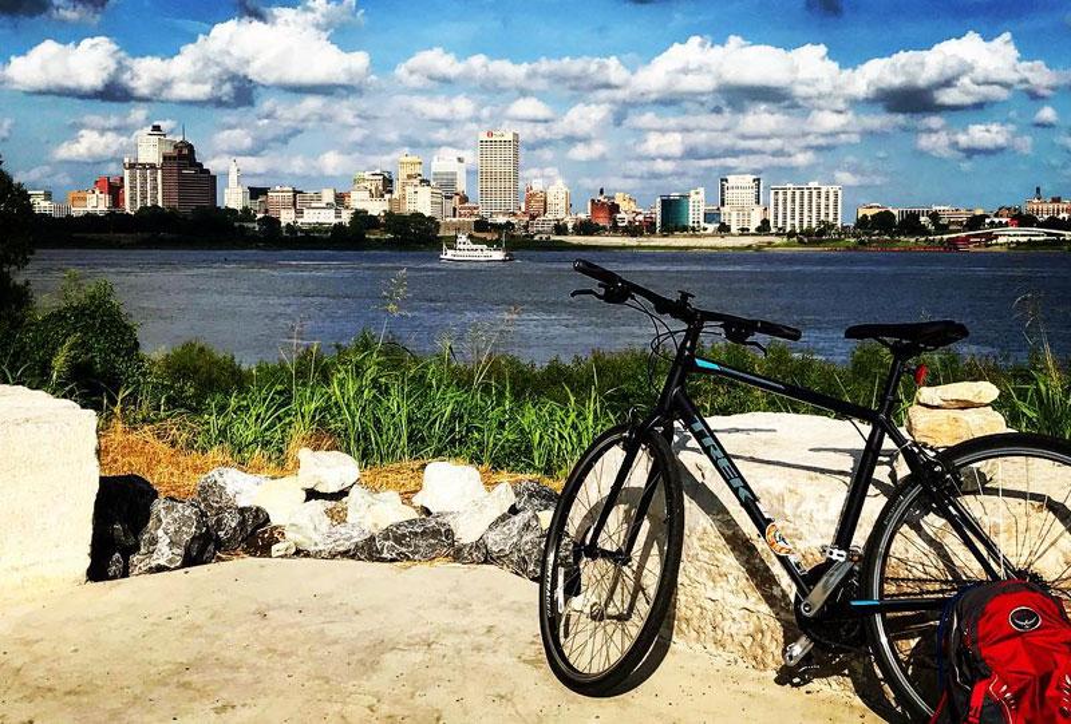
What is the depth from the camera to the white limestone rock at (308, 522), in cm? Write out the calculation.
Edge pixels: (325, 502), (293, 544)
True span across the view ≈ 27.3 cm
Apparent span = √((325 − 293)² + (544 − 502)²) = 53 px
Focal length ≈ 1080 px
Depth = focal length × true span / apparent span = 1080 × 27.3 / 53 = 556.3 cm
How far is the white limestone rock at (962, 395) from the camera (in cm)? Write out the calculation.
Edge pixels: (915, 398), (999, 392)
True span across the view ≈ 34.1 cm
Apparent span = √((999 − 915)² + (398 − 392)²) = 84 px
Depth = focal length × true span / apparent span = 1080 × 34.1 / 84 = 438.4 cm
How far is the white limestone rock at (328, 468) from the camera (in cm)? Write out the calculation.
Edge pixels: (296, 471), (360, 471)
True span across the view ≈ 36.4 cm
Apparent span = 360 − 296 = 64 px
Depth = focal length × true span / apparent span = 1080 × 36.4 / 64 = 614.2 cm
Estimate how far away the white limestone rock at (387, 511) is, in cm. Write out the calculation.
Edge pixels: (346, 501), (418, 516)
True span across the view ≈ 40.6 cm
Apparent span = √((418 − 346)² + (516 − 501)²) = 74 px
Depth = focal length × true span / apparent span = 1080 × 40.6 / 74 = 592.5 cm
